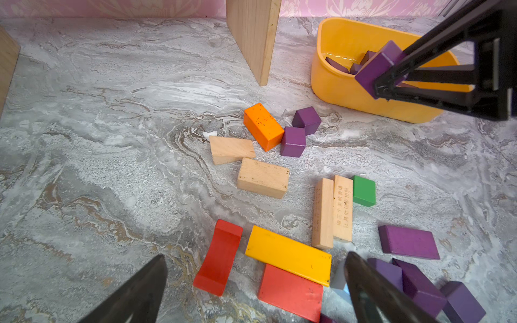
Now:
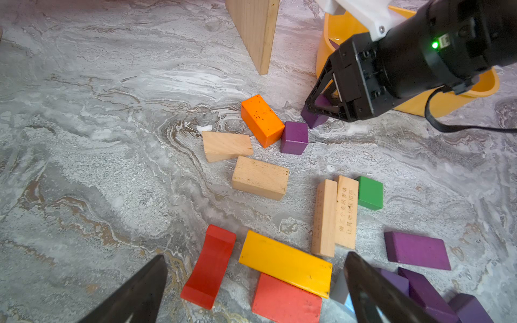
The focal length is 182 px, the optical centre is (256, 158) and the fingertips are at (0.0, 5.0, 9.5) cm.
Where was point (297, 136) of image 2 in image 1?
[296, 139]
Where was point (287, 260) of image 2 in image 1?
[290, 252]
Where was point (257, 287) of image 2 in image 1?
[262, 278]
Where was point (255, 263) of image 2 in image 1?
[260, 255]
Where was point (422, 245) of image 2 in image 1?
[413, 237]
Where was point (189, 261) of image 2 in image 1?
[198, 255]
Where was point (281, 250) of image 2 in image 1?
[284, 243]
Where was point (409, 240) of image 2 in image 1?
[401, 233]
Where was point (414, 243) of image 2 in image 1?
[405, 235]
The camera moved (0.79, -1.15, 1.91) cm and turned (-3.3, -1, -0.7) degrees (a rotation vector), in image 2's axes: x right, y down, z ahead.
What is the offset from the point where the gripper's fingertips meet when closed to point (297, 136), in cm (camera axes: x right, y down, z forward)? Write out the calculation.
Same point in image 1: (296, 139)
Lens distortion: small
With the camera's turn undone = (296, 139) rotated by (3.3, 1, 0.7) degrees = (300, 129)
Disparity in y = 129 - 136 = -7 px, too small to triangulate
Depth: about 22.3 cm
Right of the camera = (x - centre x) * depth / focal length = (297 - 256) * 22.3 / 182 = 5.0 cm
Down from the camera = (y - centre y) * depth / focal length = (136 - 158) * 22.3 / 182 = -2.7 cm
Offset = (right, down, depth) - fingertips = (5.0, -2.7, 22.3) - (0.0, 5.0, 9.5) = (5.0, -7.7, 12.8) cm
Is that point where the fingertips would close? no
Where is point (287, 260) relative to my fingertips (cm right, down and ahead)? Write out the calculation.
Same point in image 1: (290, 252)
Lens distortion: small
With the camera's turn undone = (290, 252) rotated by (3.3, 1, 0.7) degrees = (291, 240)
Disparity in y = 240 - 260 = -20 px
Pixels from centre = 240 - 158 = 82 px
Depth = (focal length * move down - pixels from centre * move ahead) / disparity = (182 * (-1.15) - 82 * 1.91) / (-20) = (-209.3 - 156.62) / (-20) = -365.92 / (-20) = 18.3 cm
Right of the camera: about 3.1 cm
Down from the camera: about 9.6 cm
Offset = (right, down, depth) - fingertips = (3.1, 9.6, 18.3) - (0.0, 5.0, 9.5) = (3.1, 4.6, 8.8) cm
Is that point where the fingertips would close? no
